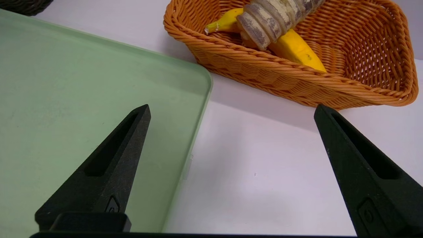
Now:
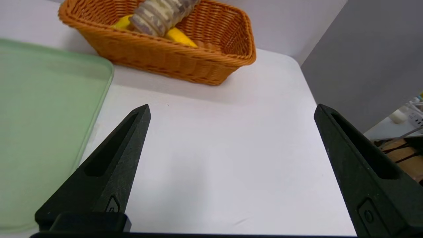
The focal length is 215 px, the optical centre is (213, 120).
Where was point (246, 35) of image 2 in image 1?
[400, 48]
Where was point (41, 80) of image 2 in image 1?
[139, 91]
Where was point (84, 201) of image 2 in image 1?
on the gripper
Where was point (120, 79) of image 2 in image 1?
[217, 93]
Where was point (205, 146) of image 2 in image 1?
[312, 203]
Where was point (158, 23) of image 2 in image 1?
[275, 28]
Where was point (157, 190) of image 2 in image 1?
out of view
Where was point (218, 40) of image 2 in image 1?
[342, 43]
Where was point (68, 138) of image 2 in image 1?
[162, 169]
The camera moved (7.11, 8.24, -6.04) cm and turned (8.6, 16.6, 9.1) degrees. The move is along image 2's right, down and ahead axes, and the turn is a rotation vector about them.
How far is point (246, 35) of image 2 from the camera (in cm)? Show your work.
Same point in image 1: (400, 48)
Lens distortion: small
Corrected for the turn = (400, 48) rotated by (-8.6, -16.6, -9.1) degrees = (298, 73)
Shift in x = 298 − 246 = 52 px
Pixels from centre = 298 − 213 = 85 px
Depth = (focal length × move right − pixels from centre × move ahead) / shift = (215 × 7.11 − 85 × (-6.04)) / 52 = (1528.65 − (-513.4)) / 52 = 2042.05 / 52 = 39.3 cm
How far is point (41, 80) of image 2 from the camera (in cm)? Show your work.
Same point in image 1: (139, 91)
Lens distortion: small
Corrected for the turn = (139, 91) rotated by (-8.6, -16.6, -9.1) degrees = (58, 141)
Shift in y = 141 − 80 = 61 px
Pixels from centre = 141 − 120 = 21 px
Depth = (focal length × move down − pixels from centre × move ahead) / shift = (215 × 8.24 − 21 × (-6.04)) / 61 = (1771.6 − (-126.84)) / 61 = 1898.44 / 61 = 31.1 cm
